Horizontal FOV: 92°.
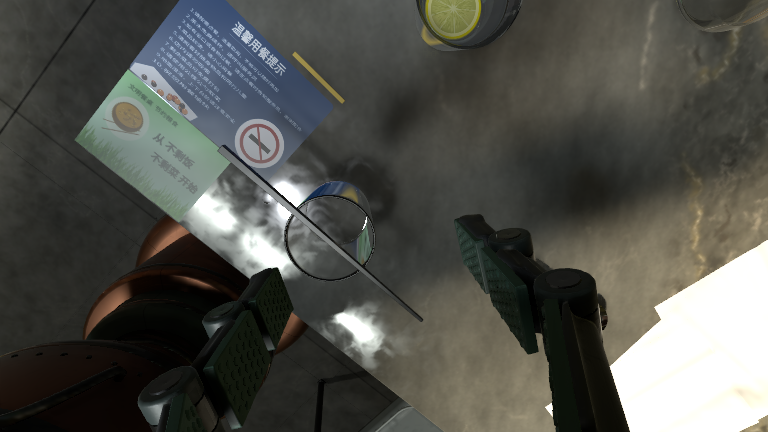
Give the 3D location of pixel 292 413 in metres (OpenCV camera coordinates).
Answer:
(-0.342, 0.738, 1.395)

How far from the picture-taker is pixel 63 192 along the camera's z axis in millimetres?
1135

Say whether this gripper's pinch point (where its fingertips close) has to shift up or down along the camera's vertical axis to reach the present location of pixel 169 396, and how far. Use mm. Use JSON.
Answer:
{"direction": "down", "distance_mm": 21}

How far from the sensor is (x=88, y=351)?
47.7 cm

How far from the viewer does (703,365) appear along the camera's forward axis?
1.599 feet

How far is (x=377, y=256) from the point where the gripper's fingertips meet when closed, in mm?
262

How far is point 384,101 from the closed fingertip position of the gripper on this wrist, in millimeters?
259

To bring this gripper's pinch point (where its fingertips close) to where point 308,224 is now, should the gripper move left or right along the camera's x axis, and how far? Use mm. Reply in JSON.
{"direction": "left", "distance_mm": 58}

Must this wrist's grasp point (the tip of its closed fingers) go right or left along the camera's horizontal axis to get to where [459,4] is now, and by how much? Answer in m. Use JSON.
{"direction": "right", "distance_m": 0.066}

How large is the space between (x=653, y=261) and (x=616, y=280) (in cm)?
4.8

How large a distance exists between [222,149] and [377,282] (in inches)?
6.66

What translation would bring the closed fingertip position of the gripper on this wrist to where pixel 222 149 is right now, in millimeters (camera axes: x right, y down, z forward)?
(-121, -81, 125)

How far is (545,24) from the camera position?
1.209 ft

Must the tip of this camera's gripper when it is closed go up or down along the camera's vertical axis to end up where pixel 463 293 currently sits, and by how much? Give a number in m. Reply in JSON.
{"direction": "down", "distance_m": 0.064}

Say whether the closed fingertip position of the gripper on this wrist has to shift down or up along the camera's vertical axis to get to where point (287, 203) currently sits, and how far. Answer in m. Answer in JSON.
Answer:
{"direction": "up", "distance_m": 0.039}

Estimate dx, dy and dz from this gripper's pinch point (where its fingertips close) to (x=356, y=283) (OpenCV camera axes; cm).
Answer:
(-2.7, 5.0, 26.9)

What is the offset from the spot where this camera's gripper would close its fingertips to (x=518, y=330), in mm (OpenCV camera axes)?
(47, 6, -53)

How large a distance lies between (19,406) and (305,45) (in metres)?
0.439

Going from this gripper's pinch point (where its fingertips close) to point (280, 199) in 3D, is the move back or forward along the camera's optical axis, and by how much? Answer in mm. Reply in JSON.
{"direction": "forward", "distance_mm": 139}

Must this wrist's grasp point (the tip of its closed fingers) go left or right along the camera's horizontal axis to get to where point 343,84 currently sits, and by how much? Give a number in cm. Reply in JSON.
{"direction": "left", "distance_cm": 3.5}
